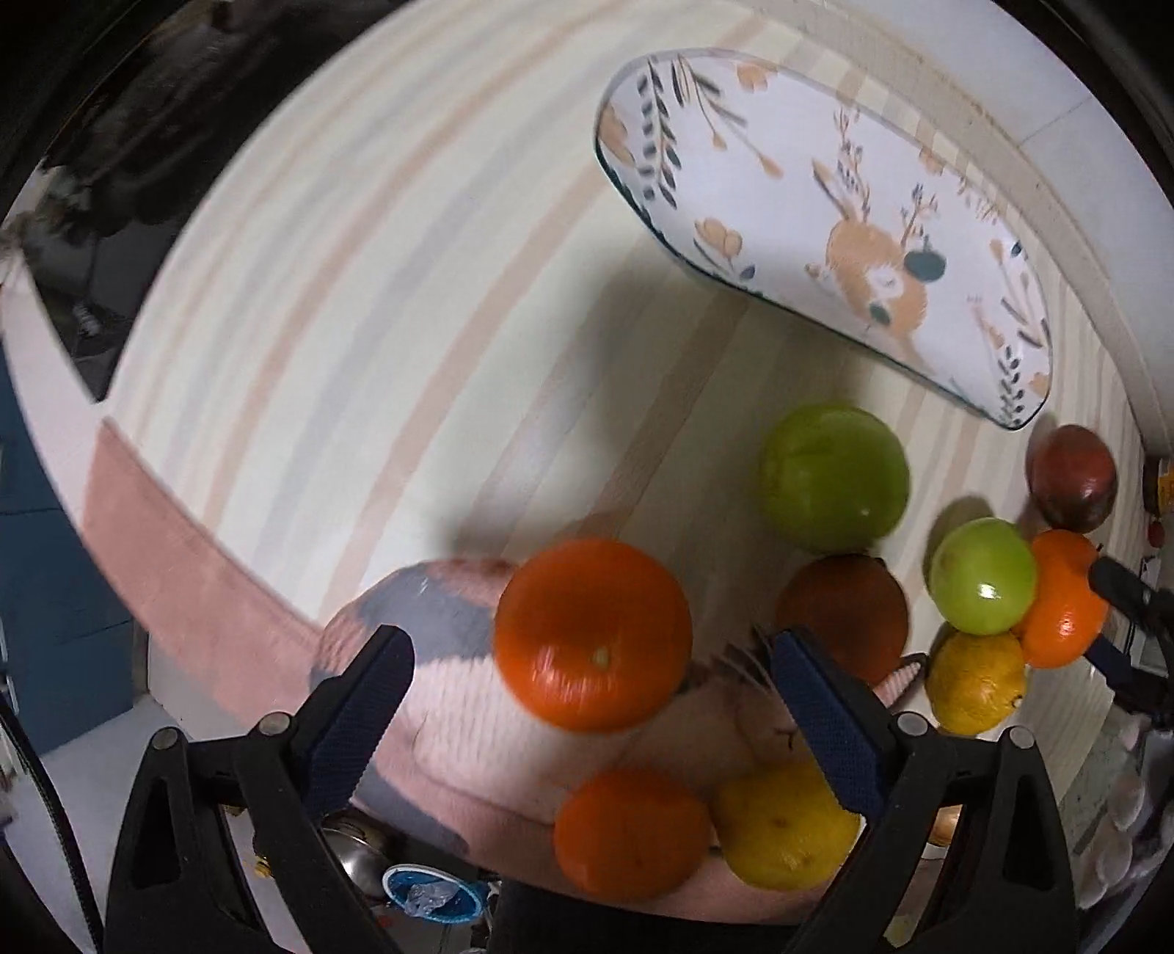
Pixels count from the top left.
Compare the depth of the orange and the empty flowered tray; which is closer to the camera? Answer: The orange.
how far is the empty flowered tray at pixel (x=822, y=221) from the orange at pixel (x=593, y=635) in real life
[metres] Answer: Roughly 0.191 m.
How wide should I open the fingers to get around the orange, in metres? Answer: Roughly 0.060 m.
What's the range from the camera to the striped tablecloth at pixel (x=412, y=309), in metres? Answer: Roughly 0.151 m.
